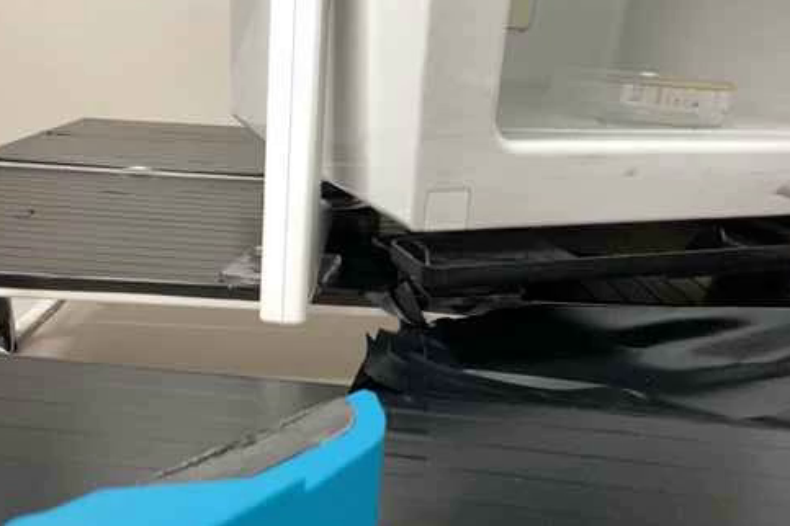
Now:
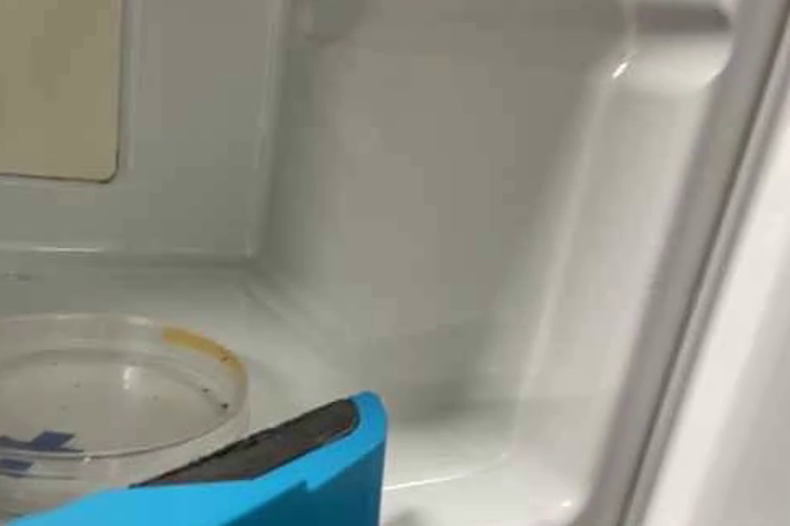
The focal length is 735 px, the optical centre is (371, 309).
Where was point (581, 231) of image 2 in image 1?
out of view
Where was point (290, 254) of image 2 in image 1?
[650, 55]
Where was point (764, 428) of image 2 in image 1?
out of view
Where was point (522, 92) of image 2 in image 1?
out of view
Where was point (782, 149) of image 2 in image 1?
out of view
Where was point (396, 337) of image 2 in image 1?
[764, 77]
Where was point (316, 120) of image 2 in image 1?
out of view
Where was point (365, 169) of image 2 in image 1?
out of view
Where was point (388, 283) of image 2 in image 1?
[756, 44]
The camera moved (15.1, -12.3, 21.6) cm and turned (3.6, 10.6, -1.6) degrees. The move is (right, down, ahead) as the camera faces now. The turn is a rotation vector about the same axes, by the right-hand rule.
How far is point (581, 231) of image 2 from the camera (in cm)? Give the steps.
Match in image 1: out of view, so can't triangulate
Estimated depth: about 21.8 cm
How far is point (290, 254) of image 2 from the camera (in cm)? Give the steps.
Match in image 1: (650, 55)
Lens distortion: small
With the camera's turn undone = (650, 55) rotated by (-3.6, -10.6, 1.6) degrees = (505, 123)
Disparity in x = 505 - 290 = 215 px
Pixels from centre = 505 - 371 = 134 px
Depth = (focal length * move right - pixels from centre * move ahead) / disparity = (735 * 15.1 - 134 * 21.6) / 215 = (11098.5 - 2894.4) / 215 = 8204.1 / 215 = 38.2 cm
